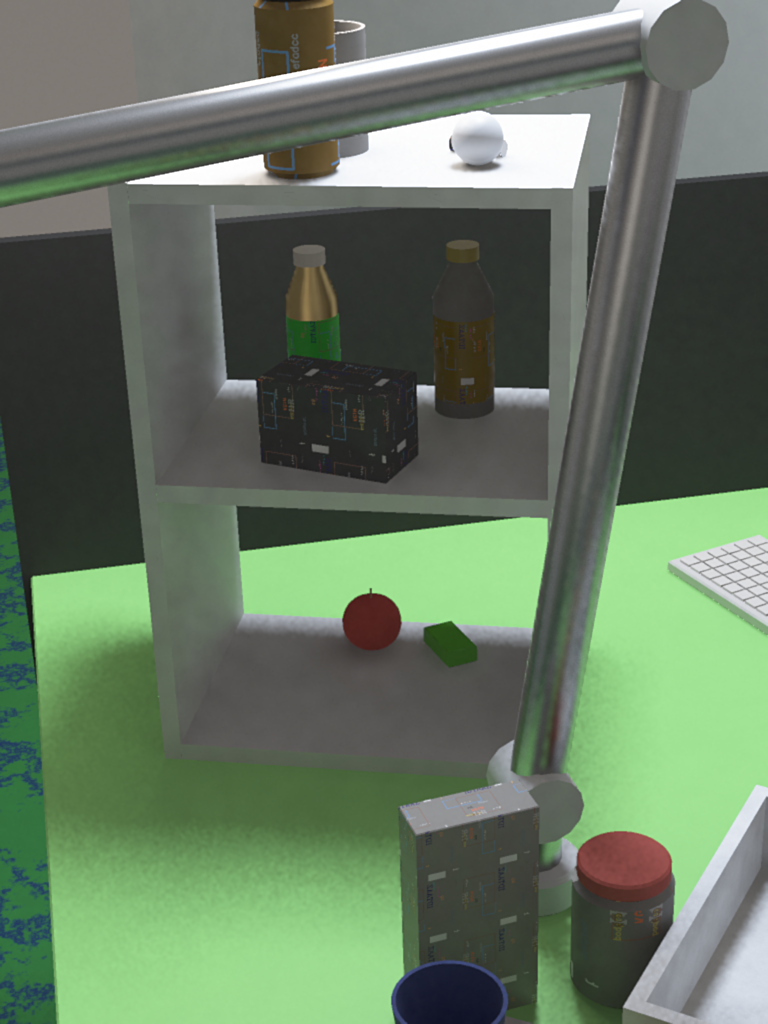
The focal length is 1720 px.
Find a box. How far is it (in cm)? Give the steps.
Pixel: (338, 418)
Opposite edges: (258, 407), (417, 429)
Size in the image = sqrt((417 - 258)**2 + (429 - 407)**2) = 161 px
Physical size ~ 14.1 cm
Distance = focal length * physical size / size in the image = 1720 * 14.1 / 161 = 150.6 cm
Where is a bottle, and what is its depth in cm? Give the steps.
Pixel: (463, 336)
Opposite edges: (462, 240), (464, 418)
Size in the image = sqrt((464 - 462)**2 + (418 - 240)**2) = 178 px
Physical size ~ 16.6 cm
Distance = focal length * physical size / size in the image = 1720 * 16.6 / 178 = 160.4 cm
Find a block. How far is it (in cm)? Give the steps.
Pixel: (450, 644)
Opposite edges: (438, 655), (462, 632)
Size in the image = sqrt((462 - 438)**2 + (655 - 632)**2) = 33 px
Physical size ~ 3.5 cm
Distance = focal length * physical size / size in the image = 1720 * 3.5 / 33 = 182.4 cm
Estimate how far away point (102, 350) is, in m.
1.880
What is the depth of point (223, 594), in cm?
175.3
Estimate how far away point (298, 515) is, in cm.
201.2
